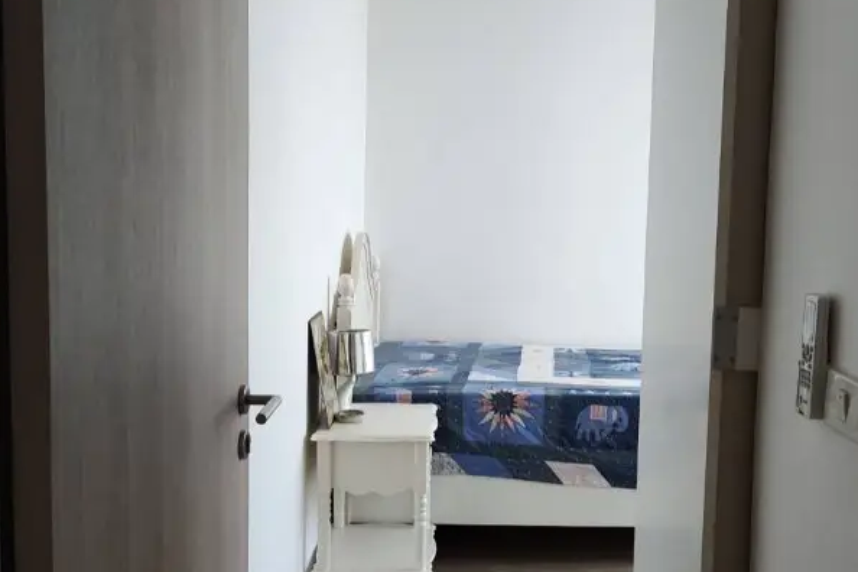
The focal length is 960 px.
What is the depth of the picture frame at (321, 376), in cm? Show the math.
Opposite edges: (316, 313), (329, 427)
True span ≈ 37.3 cm
Span in pixels = √((329 - 316)² + (427 - 313)²) = 115 px
Depth = focal length × true span / span in pixels = 960 × 37.3 / 115 = 311.4 cm
